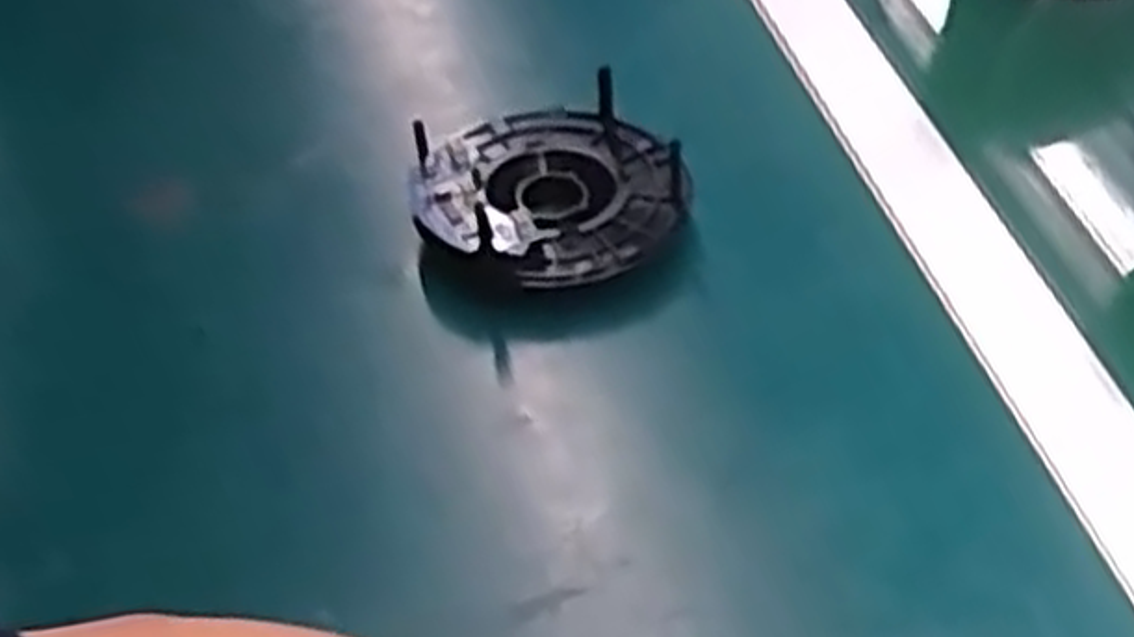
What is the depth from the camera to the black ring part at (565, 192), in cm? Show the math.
Edge pixels: (409, 178), (687, 178)
Real span parallel to the image plane ≈ 10.6 cm
Span in pixels = 687 - 409 = 278 px
Focal length ≈ 1340 px
Depth = focal length * real span / span in pixels = 1340 * 10.6 / 278 = 51.1 cm
